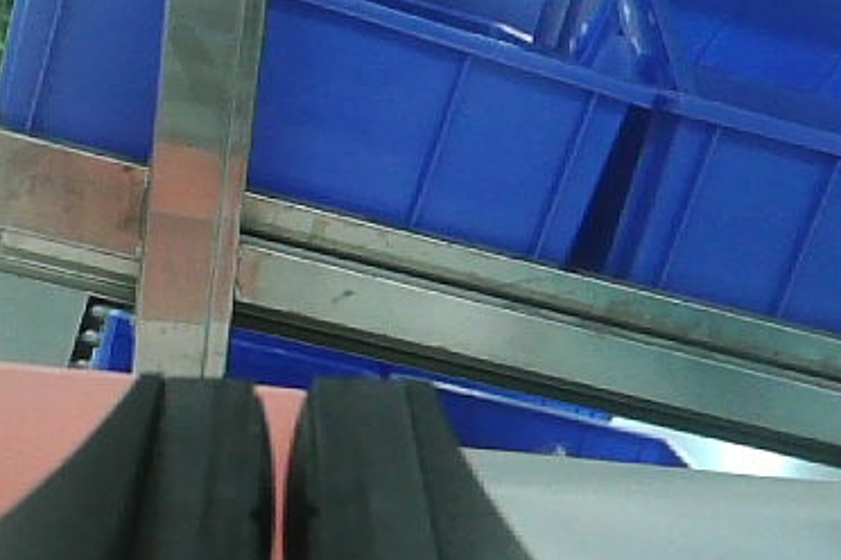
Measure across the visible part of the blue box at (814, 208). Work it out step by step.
True span ≈ 14.9 cm
Edge pixels: (785, 320), (834, 134)
Apparent span = √((834 − 785)² + (320 − 134)²) = 192 px
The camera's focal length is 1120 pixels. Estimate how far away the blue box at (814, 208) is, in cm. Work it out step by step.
Depth = focal length × true span ÷ apparent span = 1120 × 14.9 ÷ 192 = 86.9 cm
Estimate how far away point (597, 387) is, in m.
0.833
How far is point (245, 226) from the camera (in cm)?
80.7
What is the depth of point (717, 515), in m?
0.710
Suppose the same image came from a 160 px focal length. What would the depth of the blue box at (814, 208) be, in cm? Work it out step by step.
Depth = focal length × true span ÷ apparent span = 160 × 14.9 ÷ 192 = 12.4 cm
